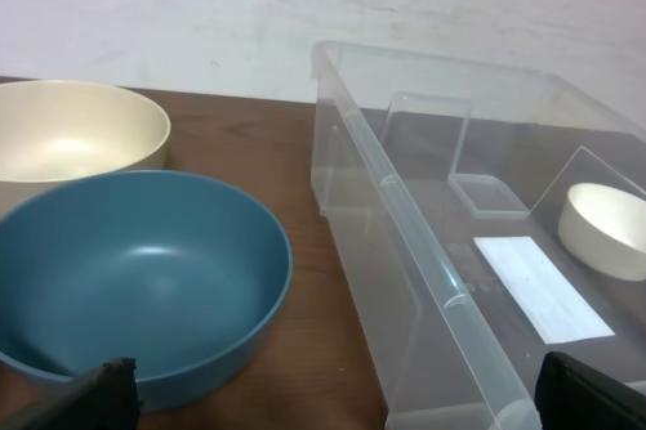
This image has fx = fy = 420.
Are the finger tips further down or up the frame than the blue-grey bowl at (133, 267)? Down.
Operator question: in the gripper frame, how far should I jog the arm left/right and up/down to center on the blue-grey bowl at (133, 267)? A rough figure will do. Left 142 mm, then down 86 mm.
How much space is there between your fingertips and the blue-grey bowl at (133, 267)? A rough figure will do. Roughly 251 mm.
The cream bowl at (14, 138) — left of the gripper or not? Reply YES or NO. YES.
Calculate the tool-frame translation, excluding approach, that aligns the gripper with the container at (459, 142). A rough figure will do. Right 144 mm, then down 46 mm.
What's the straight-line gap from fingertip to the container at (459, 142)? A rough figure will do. Roughly 416 mm.
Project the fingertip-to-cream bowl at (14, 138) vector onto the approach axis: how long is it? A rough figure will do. Roughly 296 mm.
